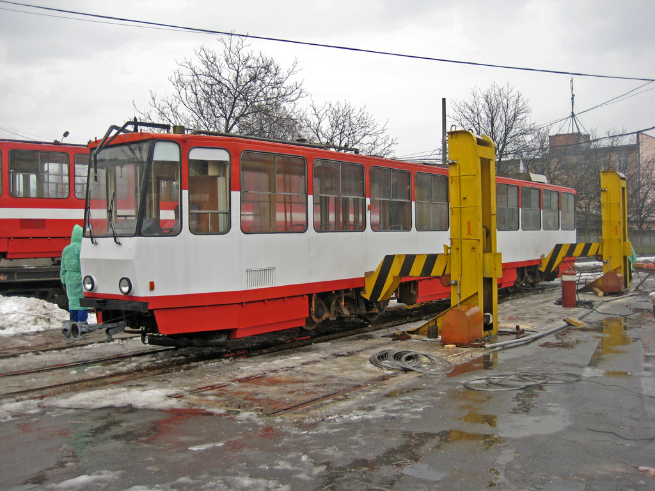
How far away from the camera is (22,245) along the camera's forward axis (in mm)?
12922

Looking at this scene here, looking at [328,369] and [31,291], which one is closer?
[328,369]

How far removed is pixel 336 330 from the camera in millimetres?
10945

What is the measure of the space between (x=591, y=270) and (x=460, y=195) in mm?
18828

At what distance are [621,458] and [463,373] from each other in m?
2.85

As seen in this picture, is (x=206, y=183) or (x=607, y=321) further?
(x=607, y=321)

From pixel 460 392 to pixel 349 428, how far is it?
1.71m

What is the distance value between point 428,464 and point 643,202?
40837 millimetres

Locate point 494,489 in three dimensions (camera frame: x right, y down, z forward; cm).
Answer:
(115, 168, 390)

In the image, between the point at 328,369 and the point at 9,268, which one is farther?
the point at 9,268

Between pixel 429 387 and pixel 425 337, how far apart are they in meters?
3.04

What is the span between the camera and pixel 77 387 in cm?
685

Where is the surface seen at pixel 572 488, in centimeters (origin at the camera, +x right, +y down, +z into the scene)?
(167, 166, 387)

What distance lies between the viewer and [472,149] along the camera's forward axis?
9.14m

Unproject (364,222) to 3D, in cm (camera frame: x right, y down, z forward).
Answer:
(70, -44, 1059)

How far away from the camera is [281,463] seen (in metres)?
4.36

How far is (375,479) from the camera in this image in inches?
159

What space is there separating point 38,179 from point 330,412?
10.6m

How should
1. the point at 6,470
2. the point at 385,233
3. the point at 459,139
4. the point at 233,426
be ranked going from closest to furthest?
the point at 6,470 → the point at 233,426 → the point at 459,139 → the point at 385,233

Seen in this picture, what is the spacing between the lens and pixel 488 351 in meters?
8.44

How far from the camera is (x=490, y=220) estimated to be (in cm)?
970

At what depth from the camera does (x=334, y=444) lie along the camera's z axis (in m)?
4.75

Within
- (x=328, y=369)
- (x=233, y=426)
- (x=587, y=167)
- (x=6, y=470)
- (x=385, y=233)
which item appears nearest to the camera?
(x=6, y=470)
